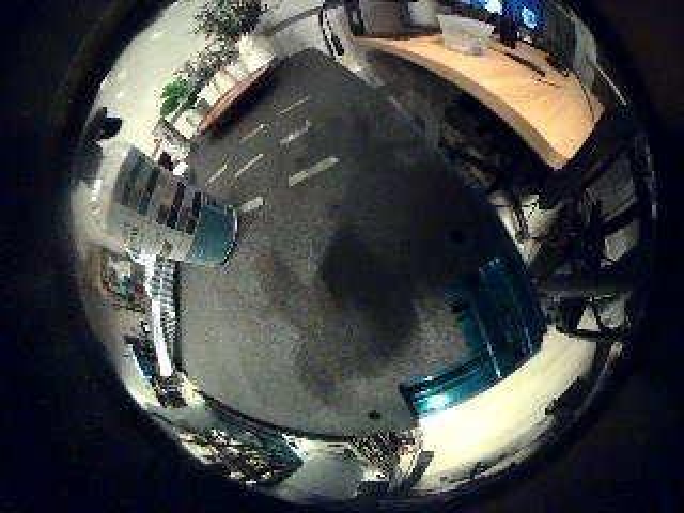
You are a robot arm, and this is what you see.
> Which would the camera see as farther away: the surface at 296,180 or the surface at 364,308?
surface at 296,180
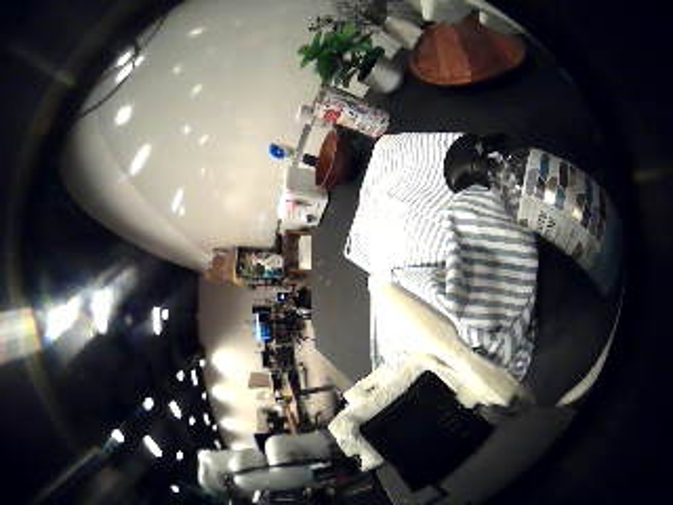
> Which would the camera see as farther away: the surface at 364,238 or the surface at 207,293?
surface at 207,293
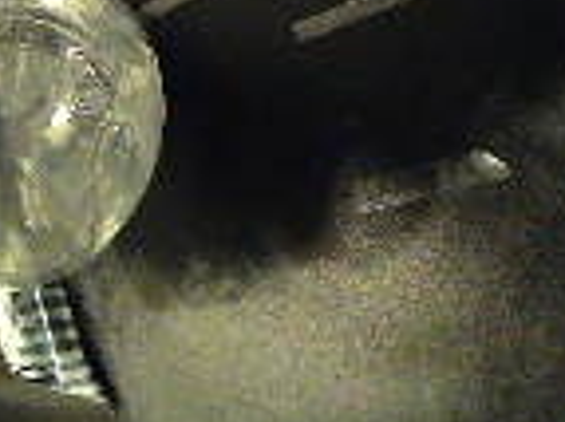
> Which would the camera see as farther away: the surface at 239,349 or the surface at 357,132?
surface at 239,349
